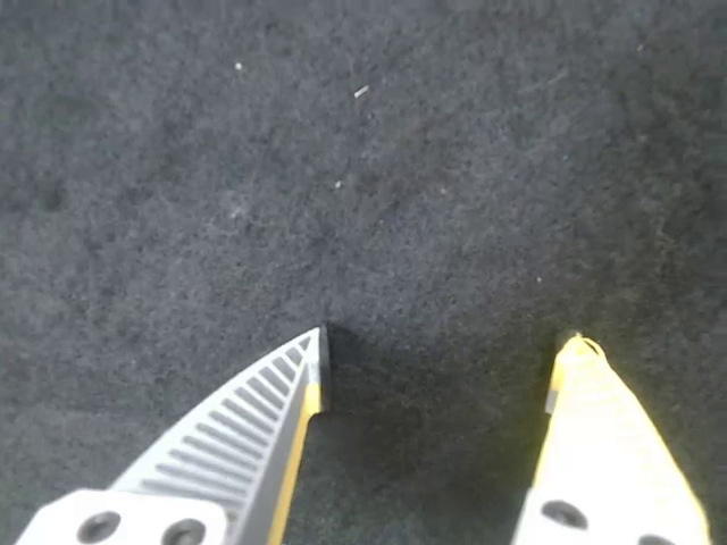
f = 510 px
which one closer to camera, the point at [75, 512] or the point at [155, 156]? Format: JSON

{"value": "point at [75, 512]"}

